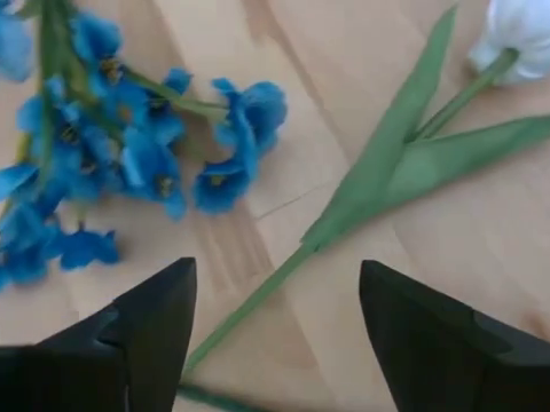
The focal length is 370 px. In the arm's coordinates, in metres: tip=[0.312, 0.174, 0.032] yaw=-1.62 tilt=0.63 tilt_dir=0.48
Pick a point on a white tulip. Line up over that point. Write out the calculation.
White tulip: pixel (541, 28)
Where the gripper would land: (307, 271)
Error right in the image: about 0.078 m
Error up in the image: about 0.074 m
Image right, in the arm's axes = (cos(yaw), sin(yaw)) = (cos(-1.62), sin(-1.62)) = (-0.049, -0.999)
Image up, in the arm's axes = (-sin(yaw), cos(yaw)) = (0.999, -0.049)
Move = error right * image right + error up * image up = 0.078 * (-0.049, -0.999) + 0.074 * (0.999, -0.049) = (0.070, -0.082) m
New position = tip + move = (0.312, 0.174) + (0.070, -0.082) = (0.382, 0.092) m
Length of the move = sqrt(0.070^2 + (-0.082)^2) = 0.108 m
Lined up before the move (within 0.02 m)? 0.108 >= 0.02, so no
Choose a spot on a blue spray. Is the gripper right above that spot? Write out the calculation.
Blue spray: pixel (73, 149)
Where the gripper would land: (307, 271)
Error right in the image: about -0.077 m
Error up in the image: about 0.043 m
Image right, in the arm's axes = (cos(yaw), sin(yaw)) = (cos(-1.62), sin(-1.62)) = (-0.049, -0.999)
Image up, in the arm's axes = (-sin(yaw), cos(yaw)) = (0.999, -0.049)
Move = error right * image right + error up * image up = -0.077 * (-0.049, -0.999) + 0.043 * (0.999, -0.049) = (0.047, 0.075) m
New position = tip + move = (0.312, 0.174) + (0.047, 0.075) = (0.359, 0.249) m
Length of the move = sqrt(0.047^2 + 0.075^2) = 0.089 m
Lined up (within 0.02 m)? 0.089 >= 0.02, so no
